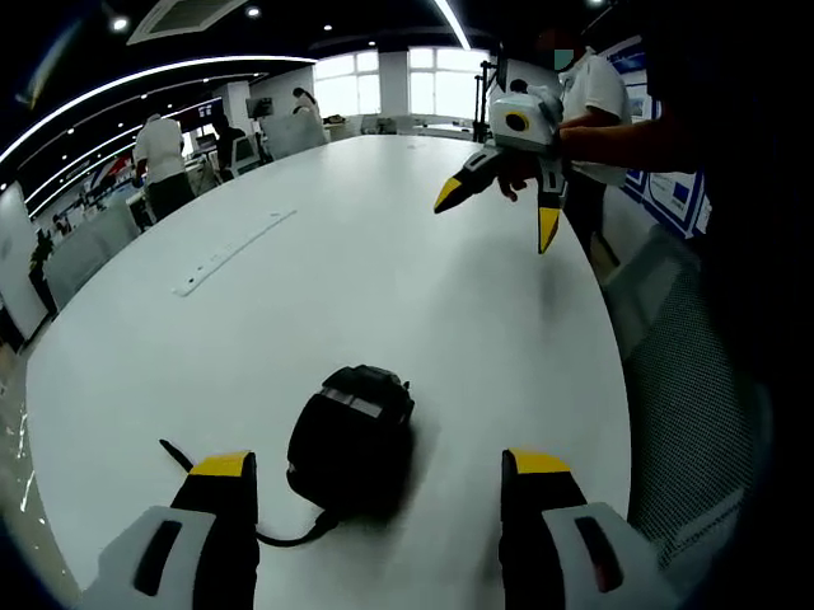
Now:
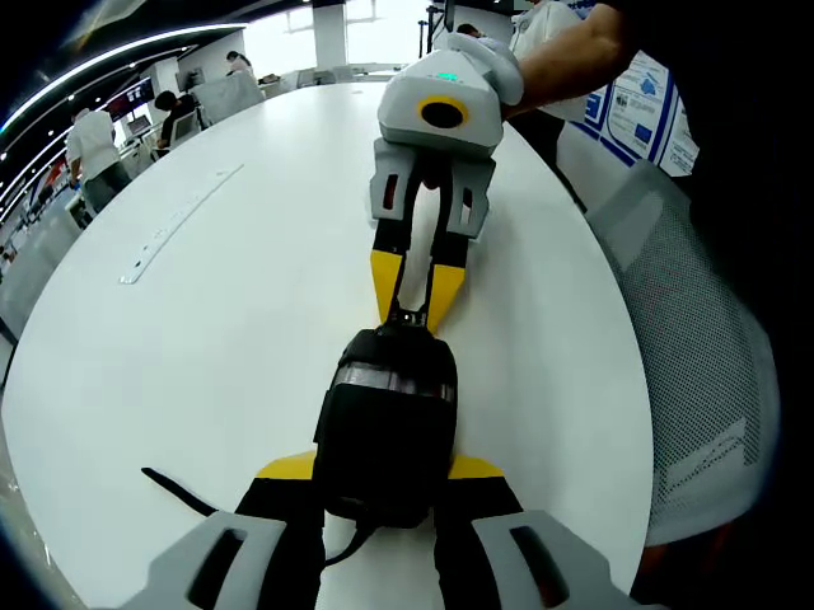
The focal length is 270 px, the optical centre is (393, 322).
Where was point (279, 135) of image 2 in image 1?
[337, 182]
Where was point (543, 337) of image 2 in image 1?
[532, 392]
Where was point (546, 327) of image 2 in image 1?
[537, 383]
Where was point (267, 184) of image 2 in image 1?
[320, 229]
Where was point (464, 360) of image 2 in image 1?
[452, 402]
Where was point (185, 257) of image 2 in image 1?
[239, 278]
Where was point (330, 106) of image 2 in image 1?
[390, 157]
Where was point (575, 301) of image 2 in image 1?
[574, 363]
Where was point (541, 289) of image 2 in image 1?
[541, 349]
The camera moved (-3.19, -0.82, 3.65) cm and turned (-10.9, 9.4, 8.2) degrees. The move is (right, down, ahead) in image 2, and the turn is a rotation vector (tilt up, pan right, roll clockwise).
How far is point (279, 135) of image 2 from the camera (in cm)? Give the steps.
Match in image 1: (337, 182)
Lens distortion: too large to triangulate
Depth ≈ 47.2 cm
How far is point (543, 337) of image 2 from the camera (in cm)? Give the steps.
Match in image 1: (532, 392)
Lens distortion: too large to triangulate
Depth ≈ 19.3 cm
